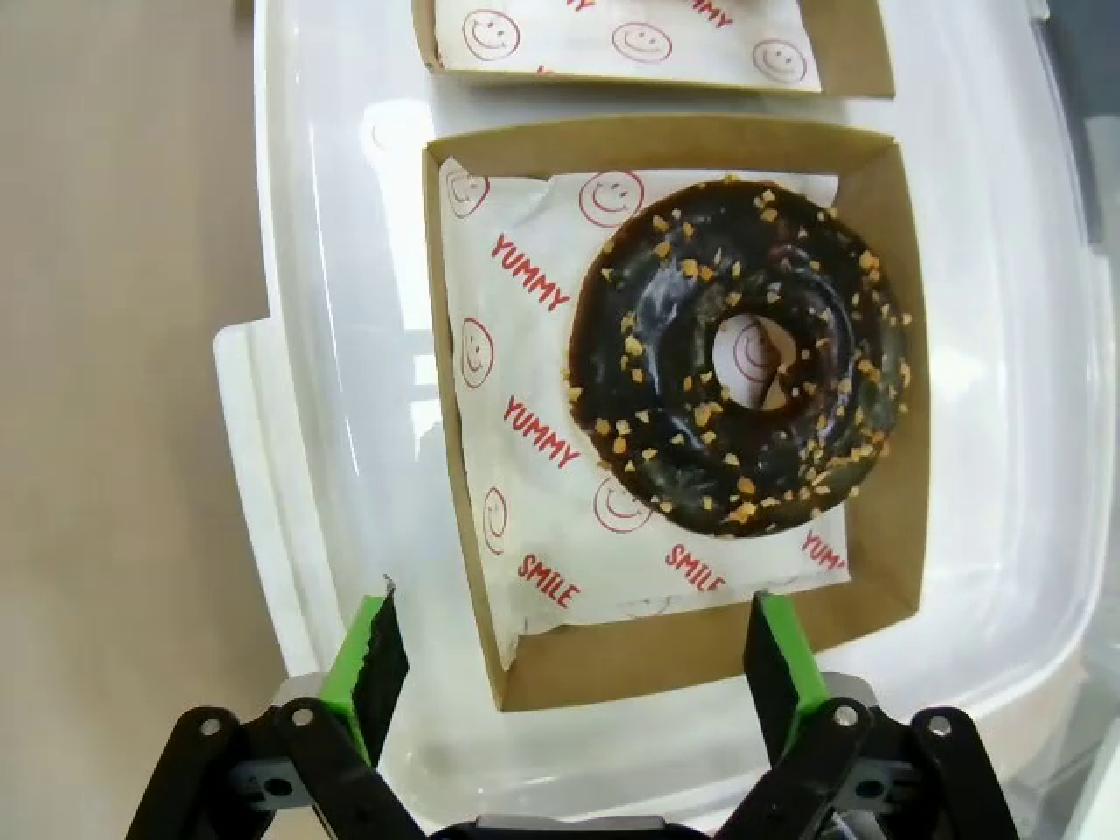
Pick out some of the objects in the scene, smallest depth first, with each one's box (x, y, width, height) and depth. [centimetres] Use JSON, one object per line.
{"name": "chocolate donut", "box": [567, 178, 343, 361], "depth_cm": 14.5}
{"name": "brown cardboard tray", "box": [413, 0, 481, 98], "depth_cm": 15.1}
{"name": "white plastic container", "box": [215, 0, 900, 828], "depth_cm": 16.1}
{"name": "white printed paper liner", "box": [436, 0, 385, 91], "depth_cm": 16.3}
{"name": "brown cardboard tray", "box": [424, 116, 505, 594], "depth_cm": 17.6}
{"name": "white printed paper liner", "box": [441, 159, 408, 508], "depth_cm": 18.1}

